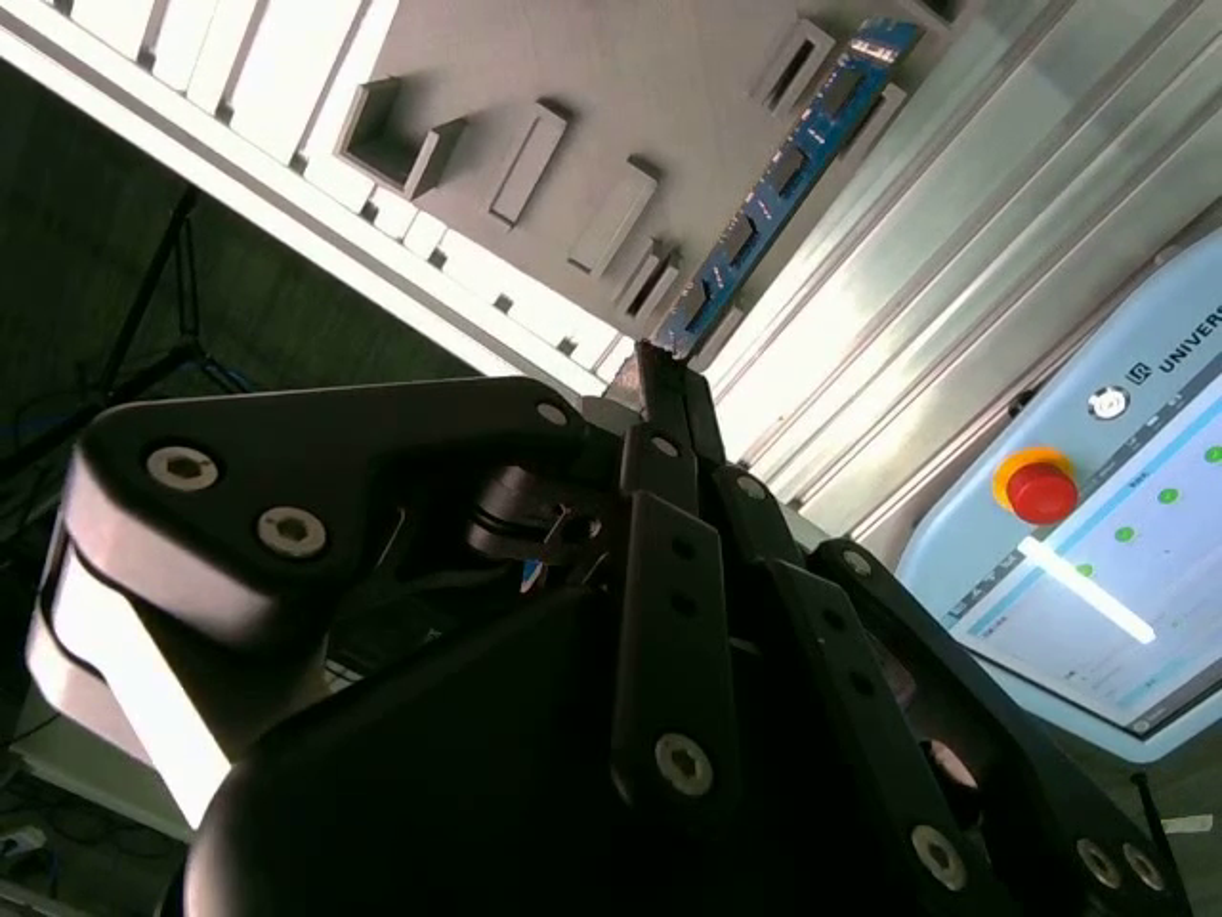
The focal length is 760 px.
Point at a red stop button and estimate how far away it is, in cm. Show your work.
Pixel: (1041, 491)
Edge pixels: (1033, 465), (1051, 521)
Size in the image = √((1051 - 1033)² + (521 - 465)²) = 59 px
True size ≈ 2.8 cm
Distance = focal length × true size / size in the image = 760 × 2.8 / 59 = 36.1 cm
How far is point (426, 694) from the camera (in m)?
0.07
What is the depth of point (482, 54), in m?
0.33
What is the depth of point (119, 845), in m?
2.12
